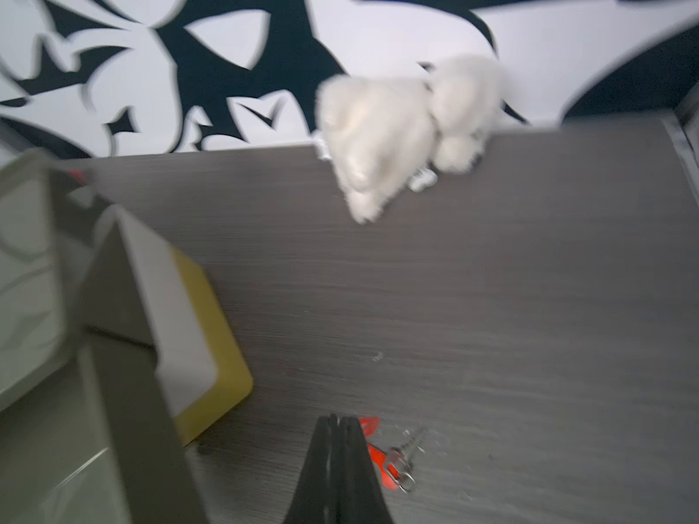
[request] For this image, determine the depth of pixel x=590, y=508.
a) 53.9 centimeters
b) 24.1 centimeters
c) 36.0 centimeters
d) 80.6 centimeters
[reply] b
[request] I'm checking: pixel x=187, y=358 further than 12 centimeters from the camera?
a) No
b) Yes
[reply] b
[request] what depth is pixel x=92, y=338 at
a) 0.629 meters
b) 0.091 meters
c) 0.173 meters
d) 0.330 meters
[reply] c
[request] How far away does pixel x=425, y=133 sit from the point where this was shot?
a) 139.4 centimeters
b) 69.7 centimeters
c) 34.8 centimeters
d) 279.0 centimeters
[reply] c
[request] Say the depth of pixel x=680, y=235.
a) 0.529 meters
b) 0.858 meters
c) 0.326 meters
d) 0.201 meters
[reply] c
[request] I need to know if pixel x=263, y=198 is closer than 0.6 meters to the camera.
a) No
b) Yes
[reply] b
